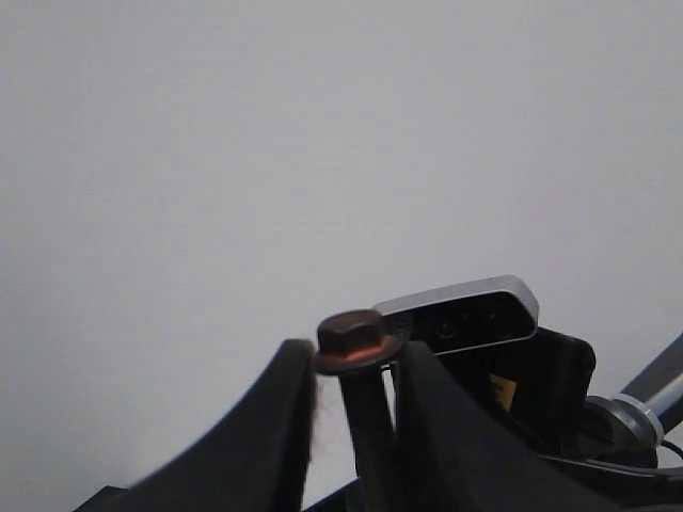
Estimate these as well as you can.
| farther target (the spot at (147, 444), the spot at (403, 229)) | The spot at (147, 444). |
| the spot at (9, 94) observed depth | 68.2cm. |
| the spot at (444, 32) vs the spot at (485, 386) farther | The spot at (444, 32). |
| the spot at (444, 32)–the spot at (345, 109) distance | 13.4cm. |
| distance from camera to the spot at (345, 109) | 60.4cm. |
